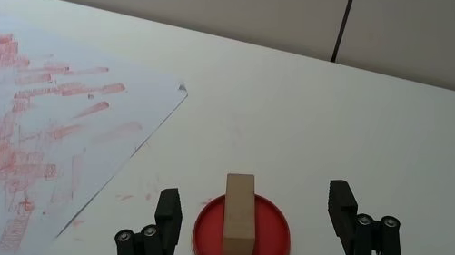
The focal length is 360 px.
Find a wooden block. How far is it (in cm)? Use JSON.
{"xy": [239, 203], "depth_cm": 22.0}
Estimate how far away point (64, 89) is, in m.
0.331
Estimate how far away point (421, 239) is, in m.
0.263
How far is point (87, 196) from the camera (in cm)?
25.6
